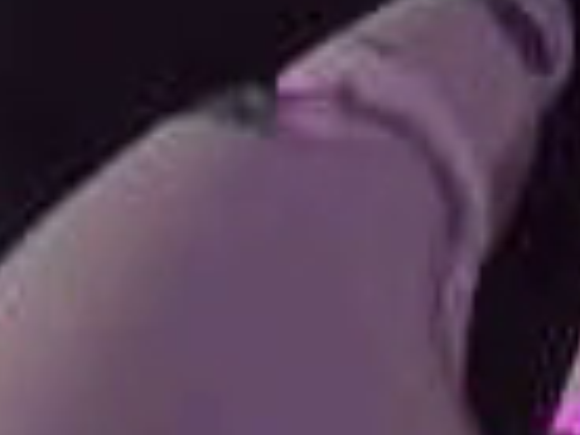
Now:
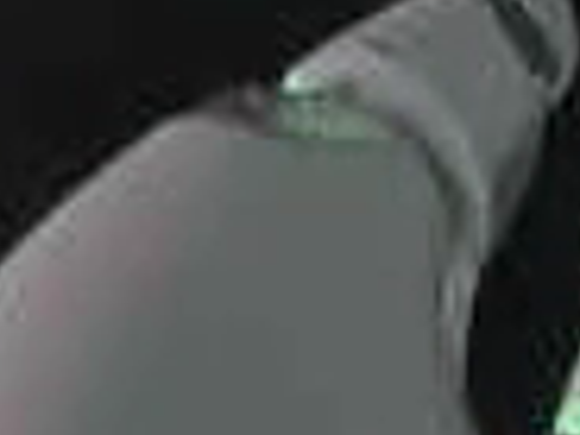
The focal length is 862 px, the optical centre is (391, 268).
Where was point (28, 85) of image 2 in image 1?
[82, 120]
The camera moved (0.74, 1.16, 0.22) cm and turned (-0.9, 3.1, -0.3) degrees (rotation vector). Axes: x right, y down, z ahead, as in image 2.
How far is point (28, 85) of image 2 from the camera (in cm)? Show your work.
In image 1: (82, 120)
Lens distortion: too large to triangulate
Depth by eye ≈ 77.7 cm
